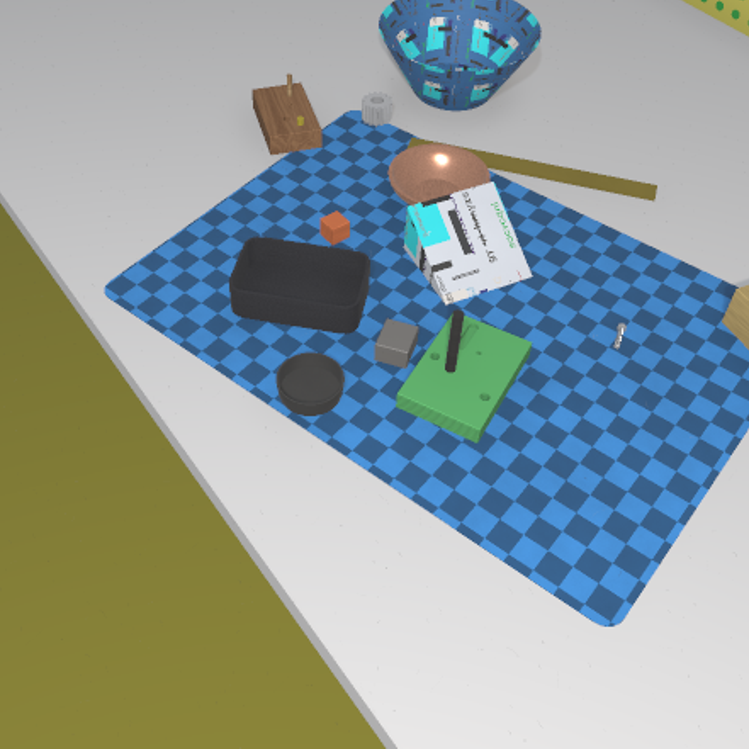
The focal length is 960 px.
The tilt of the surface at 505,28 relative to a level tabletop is 61°.
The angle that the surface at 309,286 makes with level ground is 0°.
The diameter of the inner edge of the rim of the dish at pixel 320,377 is 56 mm.
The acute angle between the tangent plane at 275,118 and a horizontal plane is 0°.
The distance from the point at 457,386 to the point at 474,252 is 169 mm.
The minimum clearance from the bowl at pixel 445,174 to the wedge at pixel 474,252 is 5 mm.
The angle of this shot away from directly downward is 40°.
